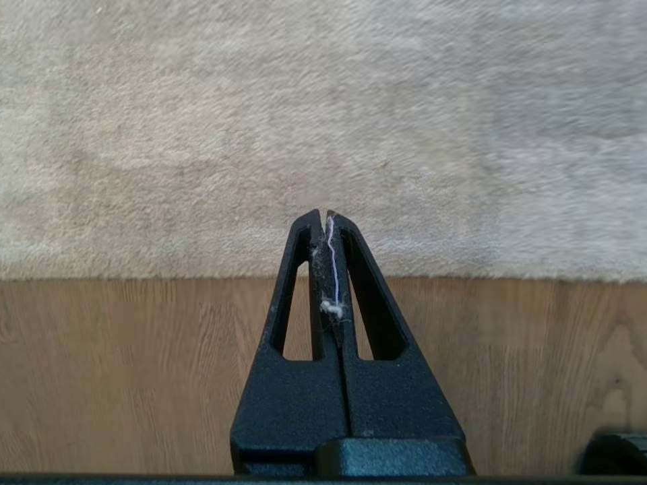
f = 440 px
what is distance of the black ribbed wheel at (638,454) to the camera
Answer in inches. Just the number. 17.5
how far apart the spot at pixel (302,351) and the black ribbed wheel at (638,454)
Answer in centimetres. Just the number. 33.6
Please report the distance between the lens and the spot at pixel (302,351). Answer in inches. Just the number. 18.7
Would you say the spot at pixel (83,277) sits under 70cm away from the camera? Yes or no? yes
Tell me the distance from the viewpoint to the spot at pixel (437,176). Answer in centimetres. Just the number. 41.6
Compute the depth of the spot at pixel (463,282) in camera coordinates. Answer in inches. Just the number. 18.0
